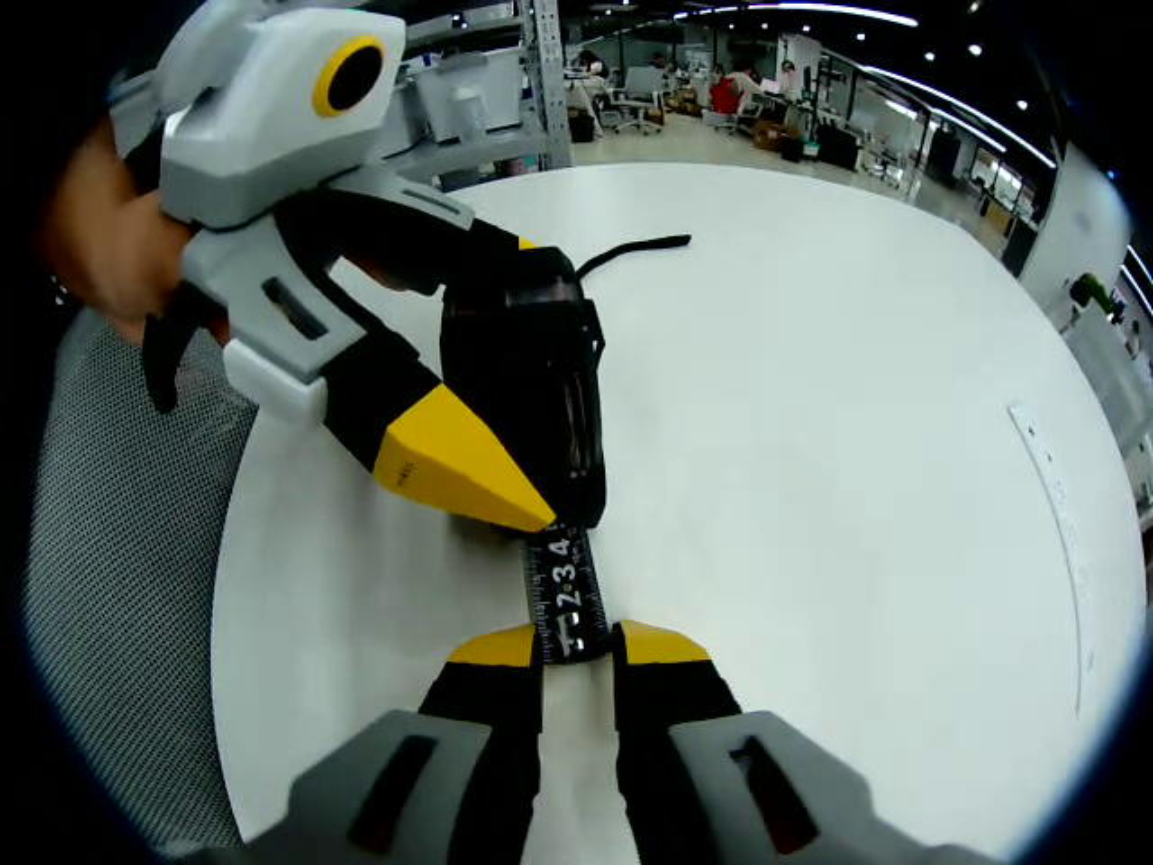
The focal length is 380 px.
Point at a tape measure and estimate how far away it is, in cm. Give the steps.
Pixel: (566, 608)
Edge pixels: (529, 602), (596, 586)
Size in pixels = √((596 − 529)² + (602 − 586)²) = 69 px
Real size ≈ 2.3 cm
Distance = focal length × real size / size in pixels = 380 × 2.3 / 69 = 12.7 cm
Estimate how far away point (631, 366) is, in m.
0.19
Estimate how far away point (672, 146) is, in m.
2.68
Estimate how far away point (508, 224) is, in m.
0.30
